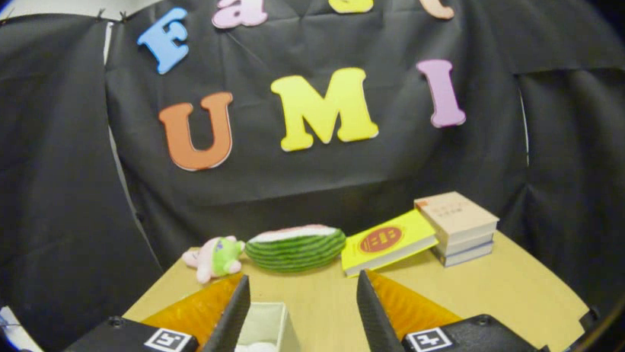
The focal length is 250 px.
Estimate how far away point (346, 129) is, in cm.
82.2
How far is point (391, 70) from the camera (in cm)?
75.8
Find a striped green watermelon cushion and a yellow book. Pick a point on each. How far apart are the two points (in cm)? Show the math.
Striped green watermelon cushion: at (287, 250), depth: about 62.9 cm
Yellow book: at (392, 241), depth: about 63.1 cm
Gap across the image: about 29.1 cm
Depth gap = 63.1 - 62.9 = 0.2 cm
Straight-line distance = sqrt(gap across the image^2 + depth gap^2) = sqrt(29.1^2 + 0.2^2) = 29.1 cm
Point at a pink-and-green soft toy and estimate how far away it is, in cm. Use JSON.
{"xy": [216, 261], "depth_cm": 63.4}
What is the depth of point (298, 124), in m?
0.825
